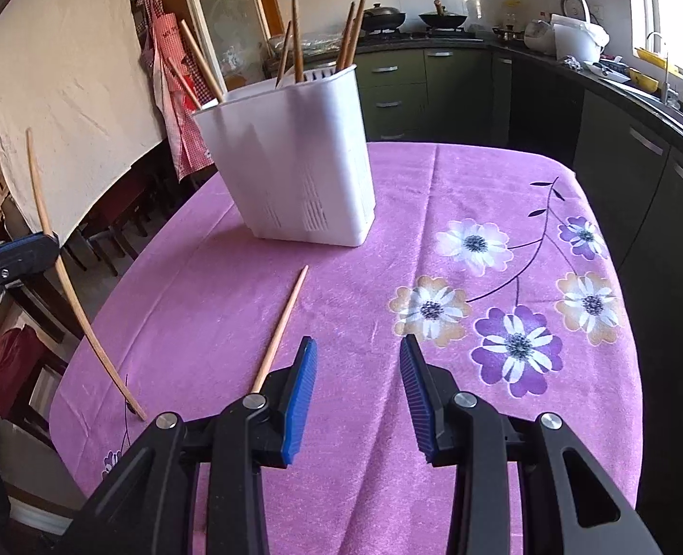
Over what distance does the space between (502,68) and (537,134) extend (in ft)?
1.571

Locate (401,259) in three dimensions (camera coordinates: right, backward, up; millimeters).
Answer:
(52, -255, 16)

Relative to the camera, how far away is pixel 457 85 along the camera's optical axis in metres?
1.322

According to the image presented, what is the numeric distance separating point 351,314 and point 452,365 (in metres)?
0.087

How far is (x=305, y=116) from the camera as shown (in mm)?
181

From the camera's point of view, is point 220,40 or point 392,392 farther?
point 220,40

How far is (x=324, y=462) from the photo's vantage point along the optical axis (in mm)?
158

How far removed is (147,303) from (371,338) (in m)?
0.264

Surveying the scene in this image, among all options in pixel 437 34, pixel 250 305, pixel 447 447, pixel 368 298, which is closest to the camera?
pixel 447 447

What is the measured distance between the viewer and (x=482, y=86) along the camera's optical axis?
50.74 inches

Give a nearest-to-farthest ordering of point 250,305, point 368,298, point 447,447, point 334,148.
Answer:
point 447,447 < point 334,148 < point 368,298 < point 250,305

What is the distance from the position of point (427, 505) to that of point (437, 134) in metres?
1.866

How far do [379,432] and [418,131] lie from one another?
1.796m

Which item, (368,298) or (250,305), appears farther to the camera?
(250,305)

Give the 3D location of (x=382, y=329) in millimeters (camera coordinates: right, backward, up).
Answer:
(30, -214, -38)

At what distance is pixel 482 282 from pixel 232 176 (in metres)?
0.242

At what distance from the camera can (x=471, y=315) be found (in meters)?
0.204

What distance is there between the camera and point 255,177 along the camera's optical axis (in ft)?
0.802

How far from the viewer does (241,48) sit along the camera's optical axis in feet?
3.559

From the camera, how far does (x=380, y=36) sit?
1.347 metres

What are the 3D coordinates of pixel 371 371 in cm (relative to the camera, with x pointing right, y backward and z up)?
(2.0, -19.4, -6.4)

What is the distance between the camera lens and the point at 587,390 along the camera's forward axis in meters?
0.139

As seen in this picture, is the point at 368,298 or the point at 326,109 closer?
the point at 326,109
